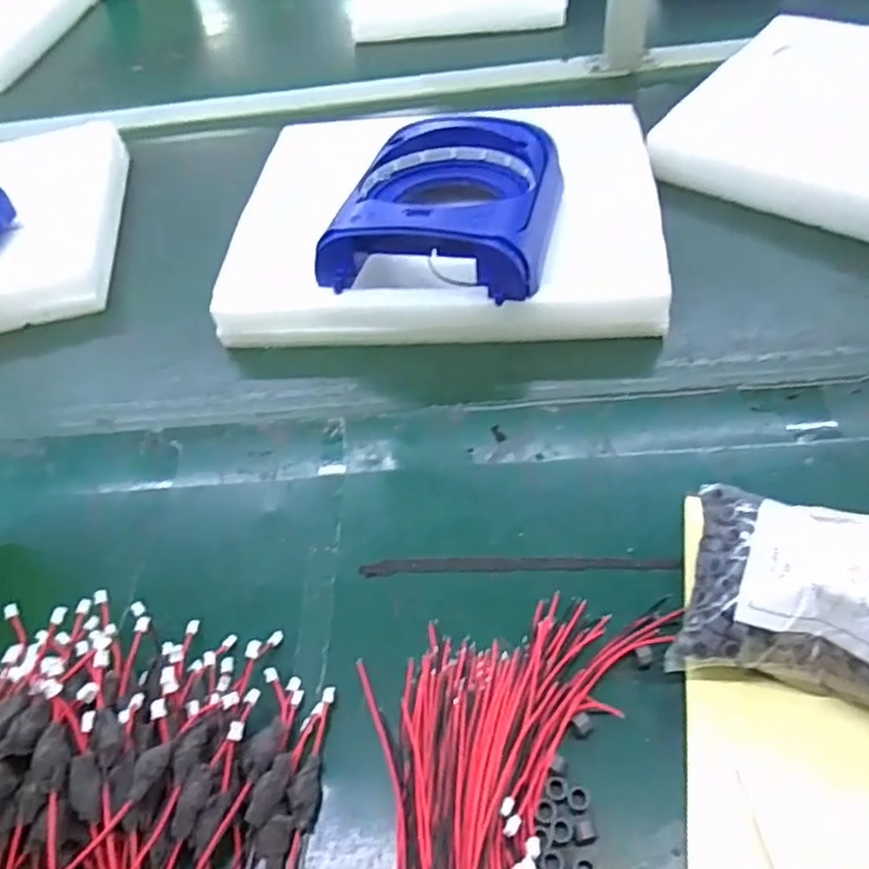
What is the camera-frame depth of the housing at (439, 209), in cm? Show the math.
Edges: (322, 235), (552, 234)
Physical size parallel to the image plane ≈ 18.7 cm
Size in pixels = √((552 - 322)² + (235 - 234)²) = 230 px
Focal length ≈ 670 px
Depth = focal length · physical size / size in pixels = 670 · 18.7 / 230 = 54.5 cm
